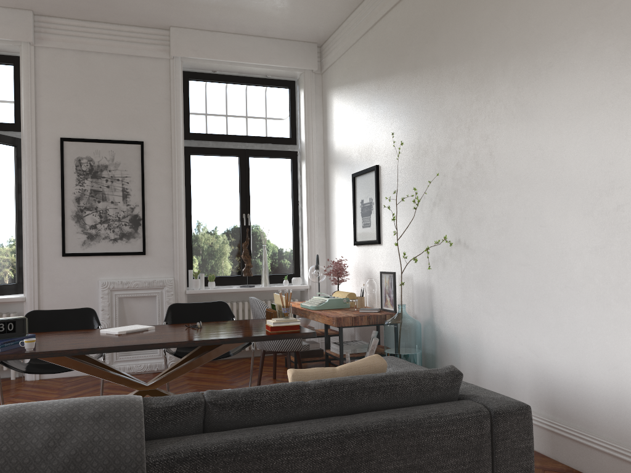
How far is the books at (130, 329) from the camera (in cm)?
409.0
